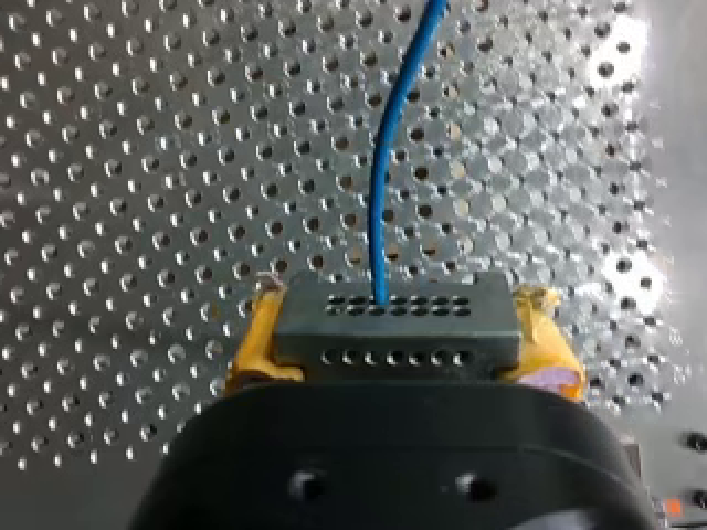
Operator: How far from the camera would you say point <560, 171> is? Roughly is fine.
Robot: 14in
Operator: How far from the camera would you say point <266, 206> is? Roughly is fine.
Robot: 14in
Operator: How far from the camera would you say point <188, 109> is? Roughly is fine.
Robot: 15in
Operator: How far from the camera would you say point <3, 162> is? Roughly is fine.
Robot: 15in
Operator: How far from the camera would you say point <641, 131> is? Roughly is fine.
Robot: 14in
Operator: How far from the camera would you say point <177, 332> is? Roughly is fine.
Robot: 15in
